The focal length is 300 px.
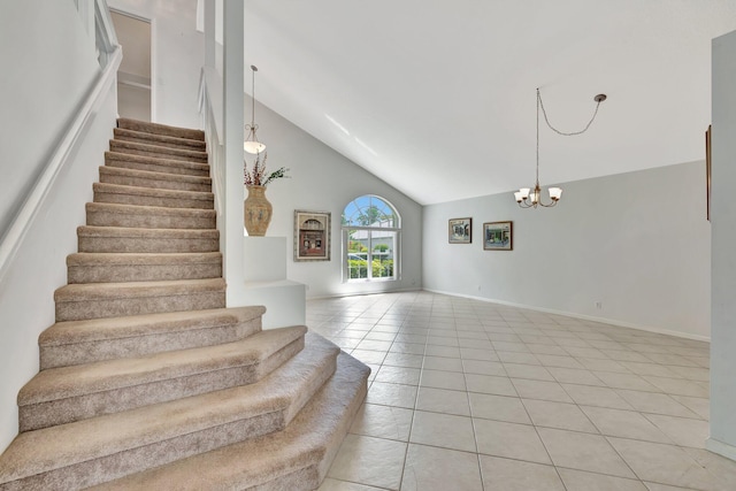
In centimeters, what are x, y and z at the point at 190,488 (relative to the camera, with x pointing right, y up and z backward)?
(-70, -95, -118)

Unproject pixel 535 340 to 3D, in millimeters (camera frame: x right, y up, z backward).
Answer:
(2154, -1229, -3857)

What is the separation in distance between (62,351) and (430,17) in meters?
3.92

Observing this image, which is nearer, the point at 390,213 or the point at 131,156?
the point at 131,156

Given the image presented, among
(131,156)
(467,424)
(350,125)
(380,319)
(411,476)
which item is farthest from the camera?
(350,125)

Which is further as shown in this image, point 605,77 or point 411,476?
point 605,77

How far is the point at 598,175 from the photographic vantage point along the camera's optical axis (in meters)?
4.87

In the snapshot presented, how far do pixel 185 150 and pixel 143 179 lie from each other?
94cm

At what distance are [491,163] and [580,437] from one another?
14.7 feet

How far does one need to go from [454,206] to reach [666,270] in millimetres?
4123

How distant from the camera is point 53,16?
169cm

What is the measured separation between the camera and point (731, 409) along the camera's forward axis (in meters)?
1.67

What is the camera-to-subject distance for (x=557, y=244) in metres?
5.46

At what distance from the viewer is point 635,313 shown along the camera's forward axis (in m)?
4.50

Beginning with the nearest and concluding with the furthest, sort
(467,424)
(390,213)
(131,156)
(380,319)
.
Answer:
(467,424)
(131,156)
(380,319)
(390,213)

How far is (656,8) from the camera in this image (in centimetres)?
241

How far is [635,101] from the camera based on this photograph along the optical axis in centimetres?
328

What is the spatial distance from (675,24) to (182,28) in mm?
7223

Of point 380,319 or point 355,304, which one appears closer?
point 380,319

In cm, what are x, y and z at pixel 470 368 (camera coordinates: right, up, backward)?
(101, -120, -293)

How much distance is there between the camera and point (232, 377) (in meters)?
1.66

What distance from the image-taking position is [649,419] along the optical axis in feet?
6.84

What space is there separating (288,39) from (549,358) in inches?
214
